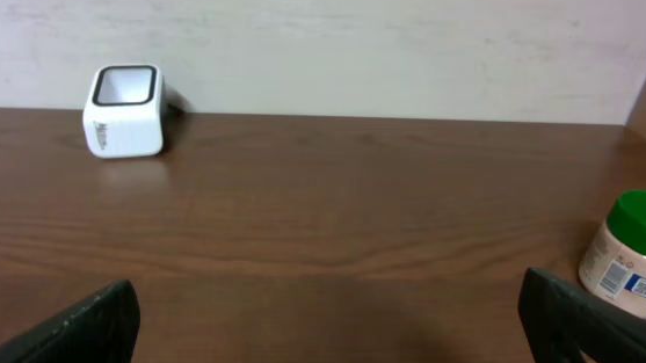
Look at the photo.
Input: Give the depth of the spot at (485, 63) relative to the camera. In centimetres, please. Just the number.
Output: 57
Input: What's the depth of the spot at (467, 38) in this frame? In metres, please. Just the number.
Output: 0.55
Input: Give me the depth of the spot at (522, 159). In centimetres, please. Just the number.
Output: 51
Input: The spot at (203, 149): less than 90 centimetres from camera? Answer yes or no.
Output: yes
